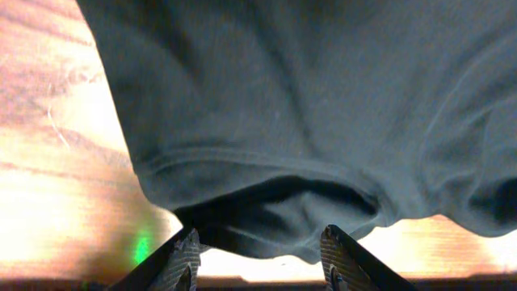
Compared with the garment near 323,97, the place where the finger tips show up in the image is lower.
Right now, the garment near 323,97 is 8.5 centimeters from the gripper tips.
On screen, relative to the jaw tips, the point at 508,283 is lower.
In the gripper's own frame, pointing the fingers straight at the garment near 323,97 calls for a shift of 3.5 centimeters to the right and 3.3 centimeters up.
